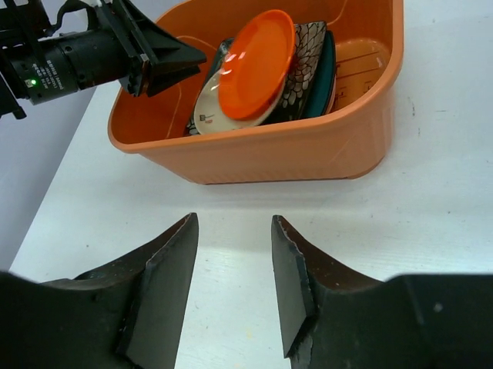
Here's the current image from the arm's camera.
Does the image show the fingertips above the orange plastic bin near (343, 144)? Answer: no
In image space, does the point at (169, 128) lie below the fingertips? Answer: no
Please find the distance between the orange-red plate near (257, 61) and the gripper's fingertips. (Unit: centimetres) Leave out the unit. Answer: 32.3
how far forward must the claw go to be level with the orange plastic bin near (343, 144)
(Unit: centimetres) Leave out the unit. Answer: 15.1
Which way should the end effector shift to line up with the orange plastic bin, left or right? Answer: right
